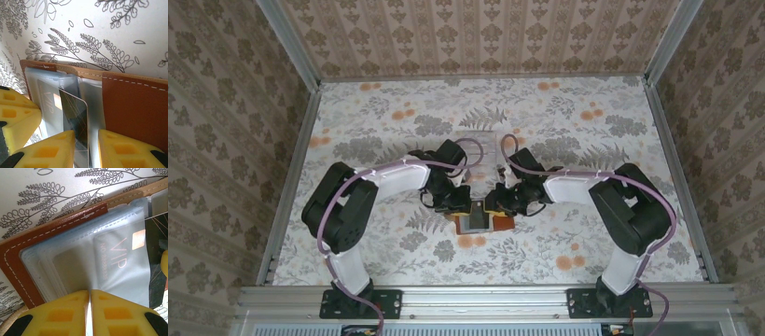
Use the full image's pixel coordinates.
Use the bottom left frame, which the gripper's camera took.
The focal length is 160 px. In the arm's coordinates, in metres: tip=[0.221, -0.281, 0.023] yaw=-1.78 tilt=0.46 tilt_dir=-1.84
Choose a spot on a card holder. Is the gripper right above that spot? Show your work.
Card holder: at (14, 262)
Where the gripper would land: (80, 283)
Offset right in the image ≈ -0.034 m
Offset up in the image ≈ 0.031 m
Image right, in the arm's axes = (cos(yaw), sin(yaw)) = (cos(-1.78), sin(-1.78)) = (-0.208, -0.978)
Image up, in the arm's axes = (-sin(yaw), cos(yaw)) = (0.978, -0.208)
Move = offset right × image right + offset up × image up = -0.034 × (-0.208, -0.978) + 0.031 × (0.978, -0.208) = (0.037, 0.027) m
New position = tip + move = (0.221, -0.281) + (0.037, 0.027) = (0.258, -0.254) m
Distance to move = √(0.037² + 0.027²) = 0.046 m
Lined up (within 0.02 m)? 0.046 ≥ 0.02, so no
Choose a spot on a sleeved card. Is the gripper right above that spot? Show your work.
Sleeved card: at (117, 258)
Where the gripper would land: (80, 283)
Offset right in the image ≈ 0.017 m
Offset up in the image ≈ 0.022 m
Image right, in the arm's axes = (cos(yaw), sin(yaw)) = (cos(-1.78), sin(-1.78)) = (-0.208, -0.978)
Image up, in the arm's axes = (-sin(yaw), cos(yaw)) = (0.978, -0.208)
Move = offset right × image right + offset up × image up = 0.017 × (-0.208, -0.978) + 0.022 × (0.978, -0.208) = (0.018, -0.021) m
New position = tip + move = (0.221, -0.281) + (0.018, -0.021) = (0.239, -0.302) m
Distance to move = √(0.018² + (-0.021)²) = 0.028 m
Lined up (within 0.02 m)? 0.028 ≥ 0.02, so no
